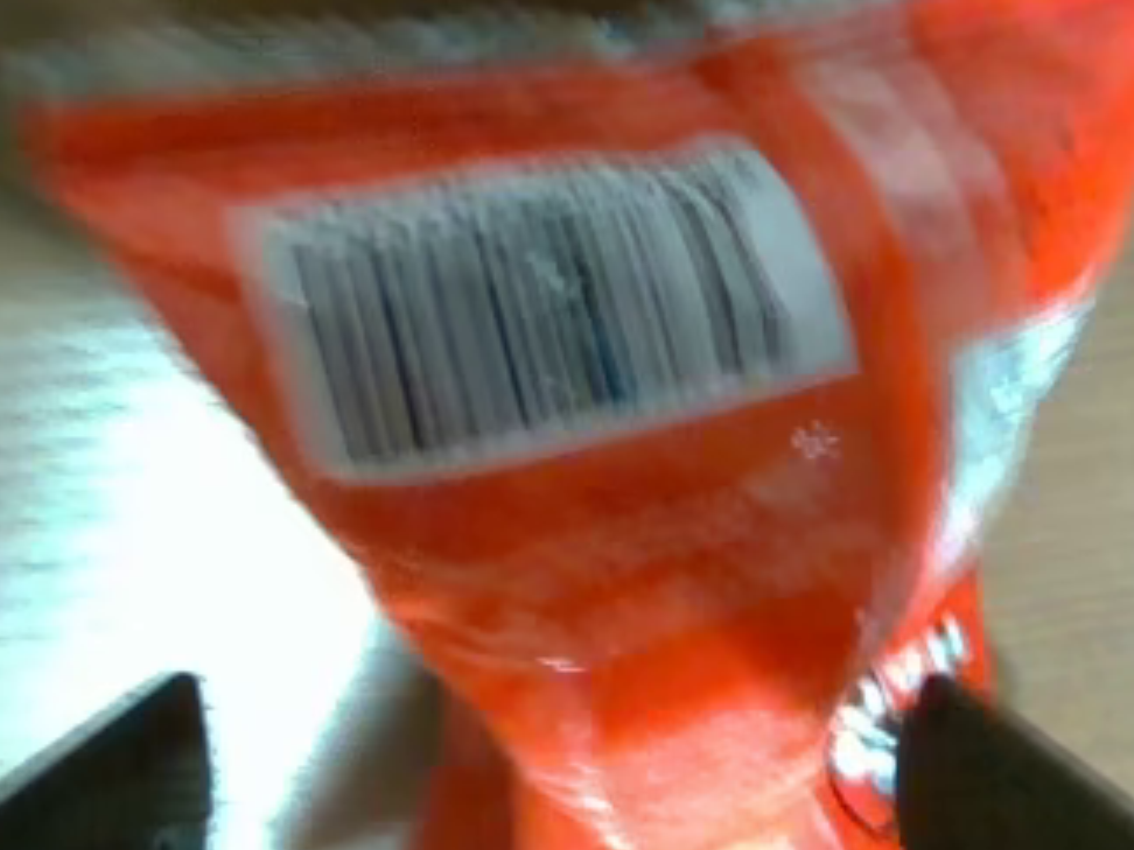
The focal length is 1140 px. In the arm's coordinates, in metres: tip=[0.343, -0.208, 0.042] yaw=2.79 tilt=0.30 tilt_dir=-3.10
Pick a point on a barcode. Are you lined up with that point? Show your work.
Barcode: at (547, 309)
Where the gripper would land: (422, 467)
Gap right in the image ≈ 0.003 m
Gap up in the image ≈ 0.034 m
Image right, in the arm's axes = (cos(yaw), sin(yaw)) = (cos(2.79), sin(2.79)) = (-0.939, 0.344)
Image up, in the arm's axes = (-sin(yaw), cos(yaw)) = (-0.344, -0.939)
Move = gap right · image right + gap up · image up = 0.003 · (-0.939, 0.344) + 0.034 · (-0.344, -0.939) = (-0.015, -0.031) m
New position = tip + move = (0.343, -0.208) + (-0.015, -0.031) = (0.328, -0.239) m
Distance to move = √((-0.015)² + (-0.031)²) = 0.034 m
Lined up (within 0.02 m)? 0.034 ≥ 0.02, so no
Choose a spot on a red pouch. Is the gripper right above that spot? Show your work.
Red pouch: at (617, 285)
Where the gripper would land: (422, 467)
Gap right in the image ≈ 0.009 m
Gap up in the image ≈ 0.035 m
Image right, in the arm's axes = (cos(yaw), sin(yaw)) = (cos(2.79), sin(2.79)) = (-0.939, 0.344)
Image up, in the arm's axes = (-sin(yaw), cos(yaw)) = (-0.344, -0.939)
Move = gap right · image right + gap up · image up = 0.009 · (-0.939, 0.344) + 0.035 · (-0.344, -0.939) = (-0.020, -0.030) m
New position = tip + move = (0.343, -0.208) + (-0.020, -0.030) = (0.323, -0.238) m
Distance to move = √((-0.020)² + (-0.030)²) = 0.036 m
Lined up (within 0.02 m)? 0.036 ≥ 0.02, so no
